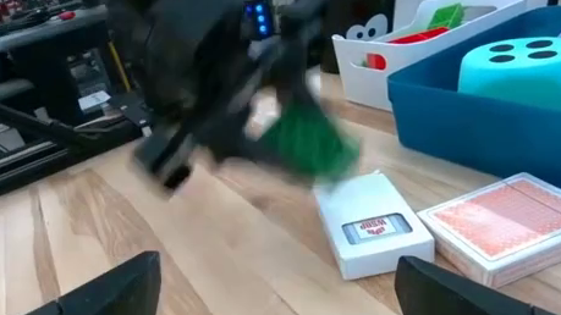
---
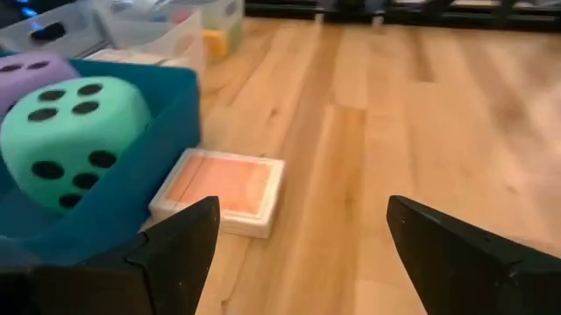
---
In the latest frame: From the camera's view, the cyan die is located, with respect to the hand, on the left.
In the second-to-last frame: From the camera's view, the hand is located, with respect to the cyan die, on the left.
